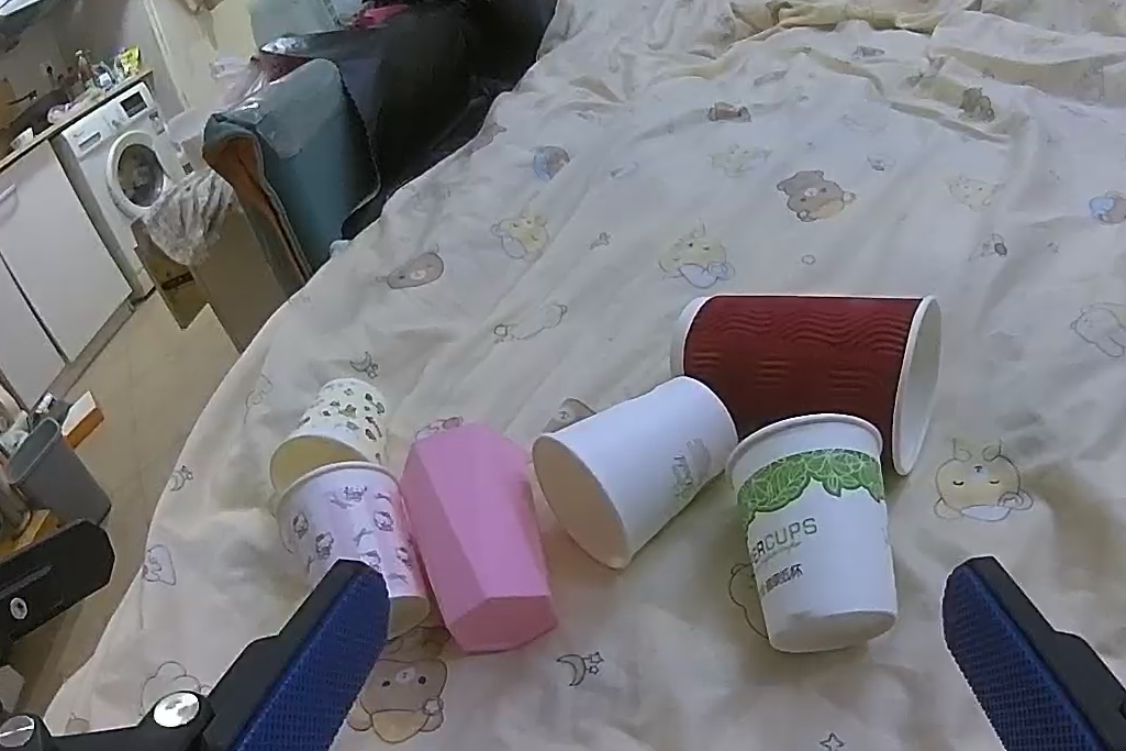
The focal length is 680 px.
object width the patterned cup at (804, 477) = 2.3 in
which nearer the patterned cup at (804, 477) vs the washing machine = the patterned cup
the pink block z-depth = 11.7 in
